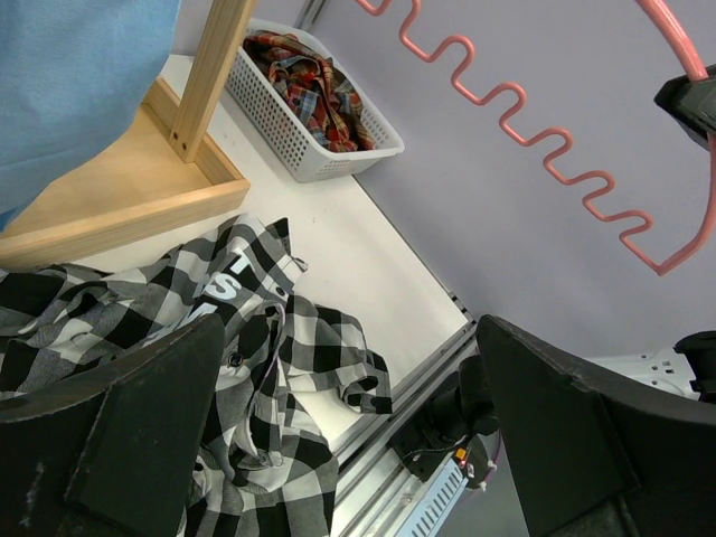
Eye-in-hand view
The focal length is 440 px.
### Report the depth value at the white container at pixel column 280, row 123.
Depth: 72.1 centimetres.

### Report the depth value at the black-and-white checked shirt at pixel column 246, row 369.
Depth: 37.9 centimetres.

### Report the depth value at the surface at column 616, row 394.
Depth: 8.1 centimetres.

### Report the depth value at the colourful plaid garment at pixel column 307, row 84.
Depth: 75.0 centimetres.

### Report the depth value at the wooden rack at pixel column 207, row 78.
Depth: 55.5 centimetres.

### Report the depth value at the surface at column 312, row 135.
Depth: 73.1 centimetres.

